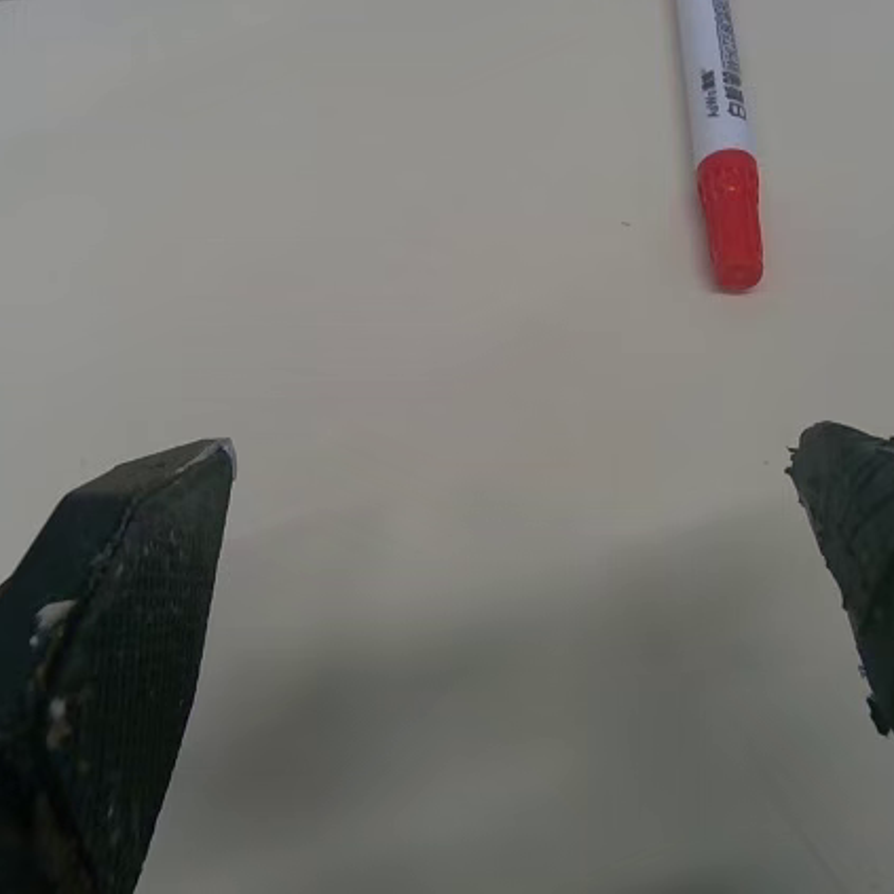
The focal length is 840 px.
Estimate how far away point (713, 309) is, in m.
0.172
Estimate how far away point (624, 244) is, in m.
0.183
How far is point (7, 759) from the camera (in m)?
0.056
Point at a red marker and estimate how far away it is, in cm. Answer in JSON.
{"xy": [721, 102], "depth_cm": 19.4}
